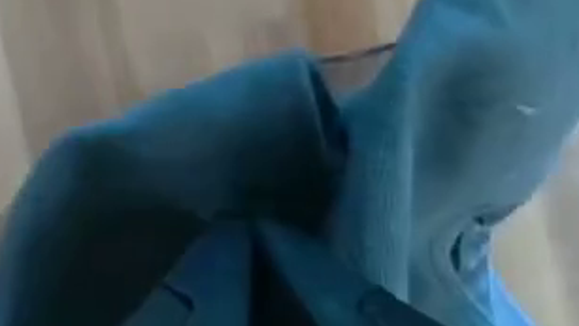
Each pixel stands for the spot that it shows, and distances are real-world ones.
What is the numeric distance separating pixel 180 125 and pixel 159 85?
0.525 feet

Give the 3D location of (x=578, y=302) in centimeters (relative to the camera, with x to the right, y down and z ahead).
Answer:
(13.3, 6.5, 31.3)

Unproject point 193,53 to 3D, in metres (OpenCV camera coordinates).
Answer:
(-0.044, -0.049, 0.268)

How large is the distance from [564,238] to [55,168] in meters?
0.26

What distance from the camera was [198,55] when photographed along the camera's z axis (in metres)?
0.27

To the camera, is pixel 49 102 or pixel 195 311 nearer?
pixel 195 311

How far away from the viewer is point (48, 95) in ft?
0.84

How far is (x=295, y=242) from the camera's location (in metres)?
0.09

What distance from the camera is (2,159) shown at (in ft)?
0.83

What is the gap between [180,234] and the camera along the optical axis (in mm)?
117

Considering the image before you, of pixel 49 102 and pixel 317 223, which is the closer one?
pixel 317 223

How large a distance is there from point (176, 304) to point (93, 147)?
5.1cm

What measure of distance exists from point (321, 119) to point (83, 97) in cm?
17.1

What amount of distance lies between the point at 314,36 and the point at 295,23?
0.01 metres

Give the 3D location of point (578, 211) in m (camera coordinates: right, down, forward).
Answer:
(0.133, 0.022, 0.309)

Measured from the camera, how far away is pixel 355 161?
0.398 ft

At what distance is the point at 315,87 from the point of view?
119 mm

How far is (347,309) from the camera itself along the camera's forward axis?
0.232 ft

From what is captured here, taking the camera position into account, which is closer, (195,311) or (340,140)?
(195,311)

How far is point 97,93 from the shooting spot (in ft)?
0.85

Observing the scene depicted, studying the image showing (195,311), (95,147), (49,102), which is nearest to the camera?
(195,311)

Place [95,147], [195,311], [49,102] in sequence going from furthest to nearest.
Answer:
[49,102]
[95,147]
[195,311]

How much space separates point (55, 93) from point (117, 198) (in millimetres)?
164
